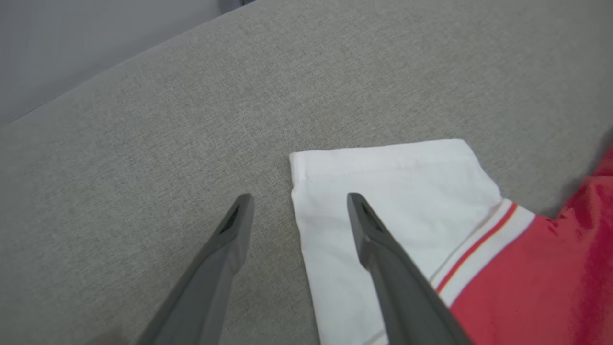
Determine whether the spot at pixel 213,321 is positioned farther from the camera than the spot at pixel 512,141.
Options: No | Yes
No
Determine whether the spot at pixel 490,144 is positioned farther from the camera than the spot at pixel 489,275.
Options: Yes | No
Yes
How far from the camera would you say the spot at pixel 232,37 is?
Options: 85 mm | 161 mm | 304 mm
161 mm
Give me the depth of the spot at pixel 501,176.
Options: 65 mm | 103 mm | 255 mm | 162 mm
162 mm
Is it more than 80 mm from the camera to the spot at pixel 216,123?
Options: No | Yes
Yes
